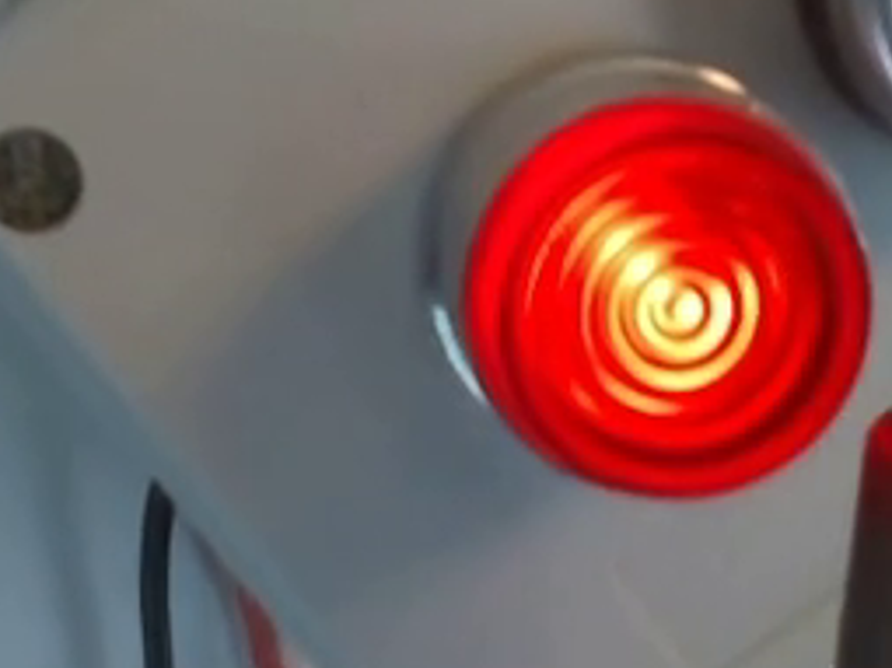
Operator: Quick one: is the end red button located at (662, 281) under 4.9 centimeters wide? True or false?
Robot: true
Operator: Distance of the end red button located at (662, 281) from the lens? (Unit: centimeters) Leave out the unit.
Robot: 12.9
